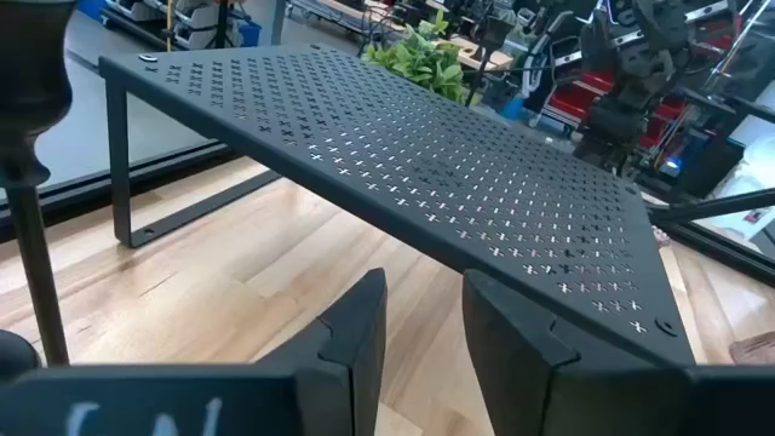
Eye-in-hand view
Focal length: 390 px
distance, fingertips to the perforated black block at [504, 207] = 120 millimeters
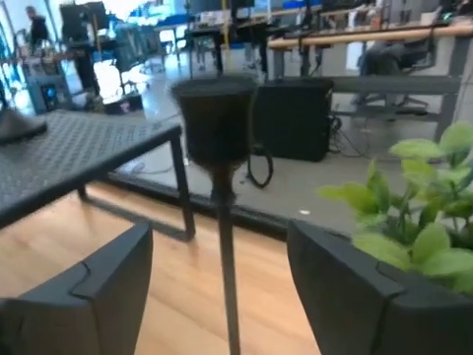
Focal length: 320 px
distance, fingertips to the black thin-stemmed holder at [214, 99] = 45 millimeters
